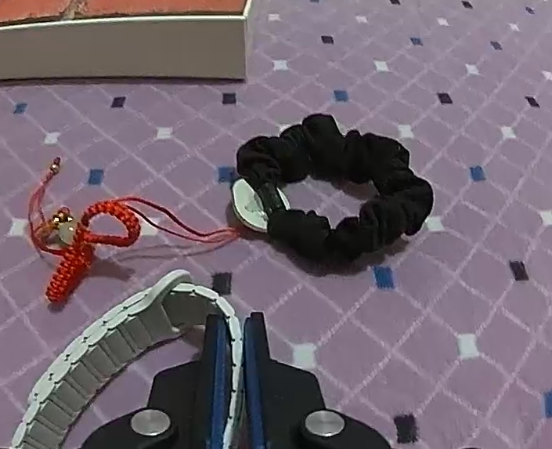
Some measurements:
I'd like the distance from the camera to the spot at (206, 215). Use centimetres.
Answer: 17.4 cm
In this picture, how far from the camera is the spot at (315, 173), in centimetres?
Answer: 18.8 cm
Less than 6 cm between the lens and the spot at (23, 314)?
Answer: Nope
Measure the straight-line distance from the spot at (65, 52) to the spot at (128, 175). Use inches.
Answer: 3.3 in
